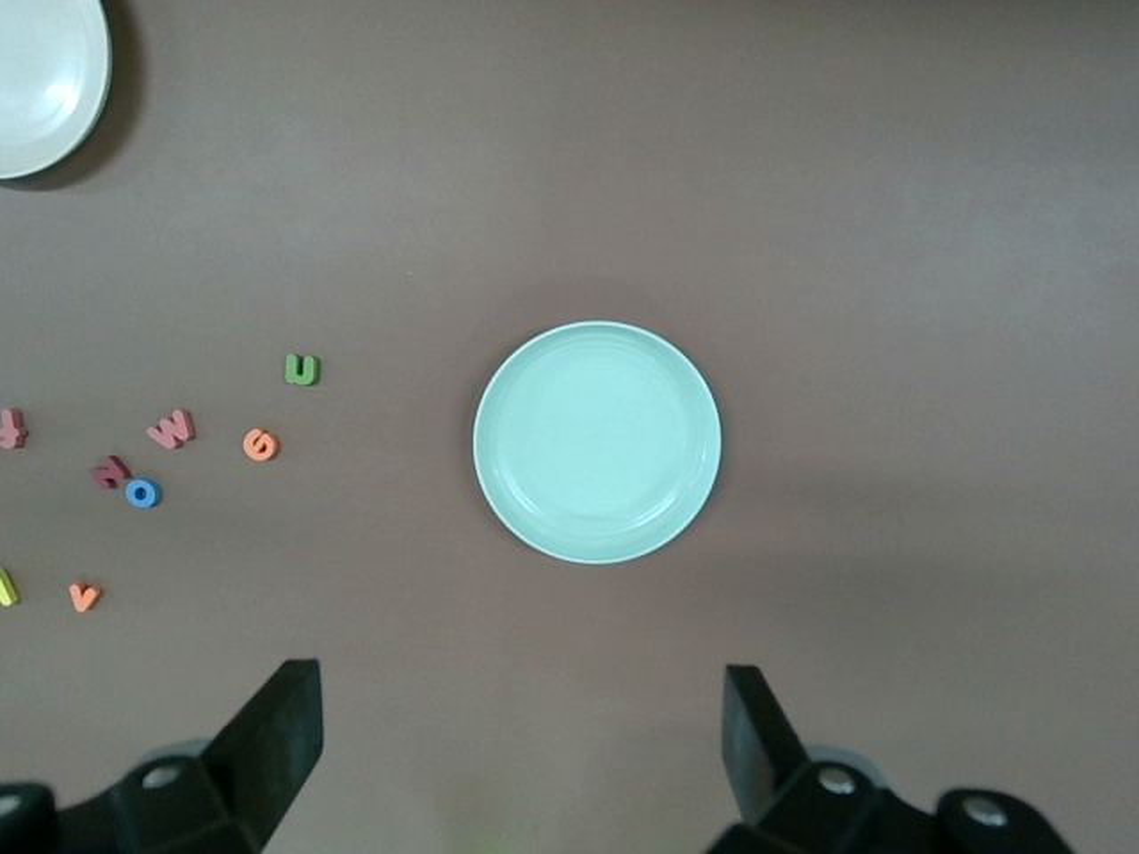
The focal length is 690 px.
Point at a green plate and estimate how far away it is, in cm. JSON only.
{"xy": [600, 443], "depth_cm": 57.1}
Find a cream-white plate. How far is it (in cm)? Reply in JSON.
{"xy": [45, 73], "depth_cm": 51.8}
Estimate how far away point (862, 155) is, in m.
0.533
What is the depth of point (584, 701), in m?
0.622
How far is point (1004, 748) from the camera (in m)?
0.625
